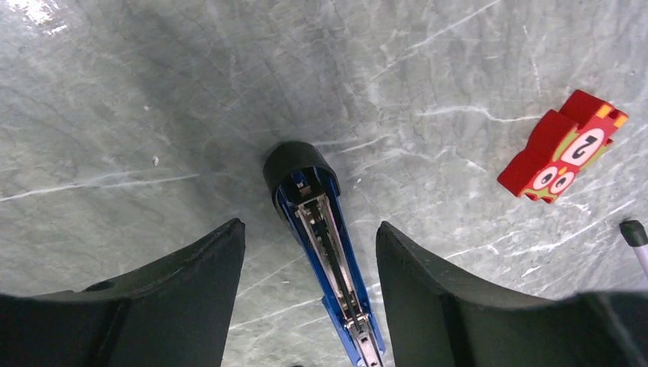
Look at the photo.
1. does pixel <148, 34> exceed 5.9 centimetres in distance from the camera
Yes.
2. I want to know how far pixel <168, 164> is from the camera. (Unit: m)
0.132 metres.
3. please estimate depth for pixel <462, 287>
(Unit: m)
0.075 metres.
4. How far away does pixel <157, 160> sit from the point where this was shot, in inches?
5.1 inches.
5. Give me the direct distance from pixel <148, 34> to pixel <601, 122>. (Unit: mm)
234 millimetres.
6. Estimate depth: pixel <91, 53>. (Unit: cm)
10.0 centimetres.
